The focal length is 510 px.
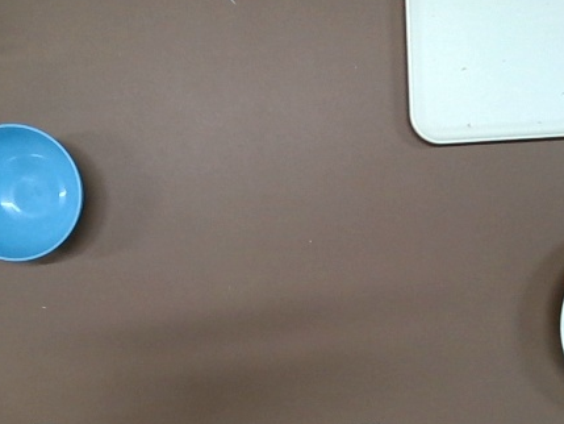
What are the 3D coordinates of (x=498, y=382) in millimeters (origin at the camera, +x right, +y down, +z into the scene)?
(244, 193, 582)

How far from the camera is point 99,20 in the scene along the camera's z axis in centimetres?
53.7

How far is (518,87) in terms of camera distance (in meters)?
0.577

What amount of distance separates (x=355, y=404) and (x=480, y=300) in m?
0.181

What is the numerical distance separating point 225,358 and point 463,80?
39.7 centimetres

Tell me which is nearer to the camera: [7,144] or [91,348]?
[7,144]

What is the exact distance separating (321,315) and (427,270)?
12.7 cm

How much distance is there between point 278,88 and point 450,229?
24.3cm

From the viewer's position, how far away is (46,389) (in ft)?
1.761

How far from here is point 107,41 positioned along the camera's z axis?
53.8 centimetres

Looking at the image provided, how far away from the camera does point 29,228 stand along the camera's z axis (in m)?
0.526

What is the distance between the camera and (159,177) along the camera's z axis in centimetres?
54.5

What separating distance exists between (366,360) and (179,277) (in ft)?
0.745

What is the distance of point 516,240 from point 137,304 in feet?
1.390

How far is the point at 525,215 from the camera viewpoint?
581mm

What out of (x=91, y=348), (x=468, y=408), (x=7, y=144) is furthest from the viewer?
(x=468, y=408)

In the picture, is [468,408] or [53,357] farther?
[468,408]

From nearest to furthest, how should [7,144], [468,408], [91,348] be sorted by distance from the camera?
[7,144]
[91,348]
[468,408]

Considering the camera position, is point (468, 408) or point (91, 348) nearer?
point (91, 348)

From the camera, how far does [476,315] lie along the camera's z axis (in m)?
0.578

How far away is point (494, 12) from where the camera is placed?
1.886 ft

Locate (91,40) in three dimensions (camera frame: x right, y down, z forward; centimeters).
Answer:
(-20.3, -18.2, 53.7)

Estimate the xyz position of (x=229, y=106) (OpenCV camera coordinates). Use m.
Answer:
(-0.057, -0.113, 0.551)
